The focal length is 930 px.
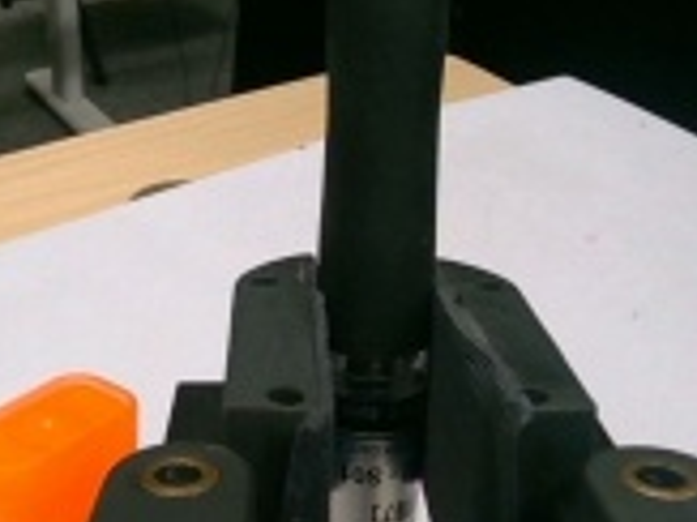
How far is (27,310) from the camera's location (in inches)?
12.57

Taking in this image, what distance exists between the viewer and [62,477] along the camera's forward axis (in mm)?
103

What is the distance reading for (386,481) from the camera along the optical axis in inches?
4.08

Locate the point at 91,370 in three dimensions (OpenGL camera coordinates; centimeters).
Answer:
(-8.4, -3.6, -29.9)

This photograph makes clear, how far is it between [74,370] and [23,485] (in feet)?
0.675

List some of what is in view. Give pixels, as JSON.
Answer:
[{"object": "black pen", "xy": [374, 250]}]

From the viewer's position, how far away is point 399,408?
10.4cm

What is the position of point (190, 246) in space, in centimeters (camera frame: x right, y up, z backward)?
(-6.2, 0.5, -36.1)

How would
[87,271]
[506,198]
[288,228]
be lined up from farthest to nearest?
[506,198] → [288,228] → [87,271]

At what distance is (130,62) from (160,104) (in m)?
0.204

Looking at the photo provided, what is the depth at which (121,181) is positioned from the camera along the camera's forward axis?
0.432 m

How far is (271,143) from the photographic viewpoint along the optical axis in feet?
1.561

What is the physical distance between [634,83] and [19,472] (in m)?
0.938

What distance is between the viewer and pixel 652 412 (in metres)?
0.313

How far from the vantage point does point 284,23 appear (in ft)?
4.647

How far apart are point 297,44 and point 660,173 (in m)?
1.034

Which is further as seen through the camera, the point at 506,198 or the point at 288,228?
the point at 506,198

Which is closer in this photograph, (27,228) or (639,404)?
(639,404)
